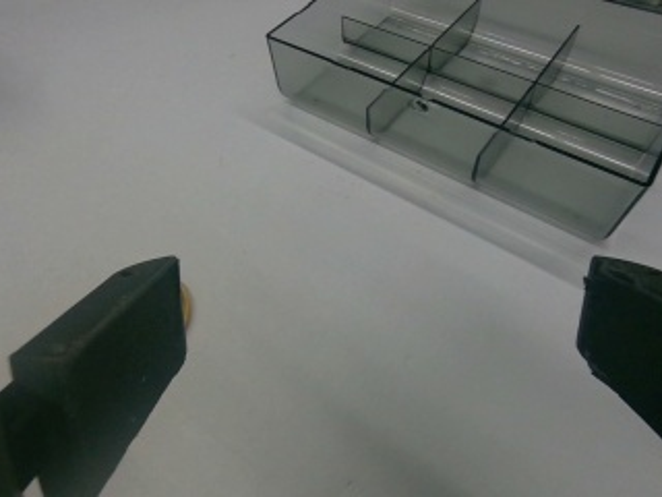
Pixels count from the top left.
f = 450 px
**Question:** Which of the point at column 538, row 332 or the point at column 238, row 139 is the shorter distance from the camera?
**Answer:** point at column 538, row 332

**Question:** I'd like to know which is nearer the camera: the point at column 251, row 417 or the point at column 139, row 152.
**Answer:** point at column 251, row 417

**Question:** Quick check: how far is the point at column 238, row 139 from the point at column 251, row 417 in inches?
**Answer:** 5.9

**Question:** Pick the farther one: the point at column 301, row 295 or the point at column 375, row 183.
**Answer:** point at column 375, row 183

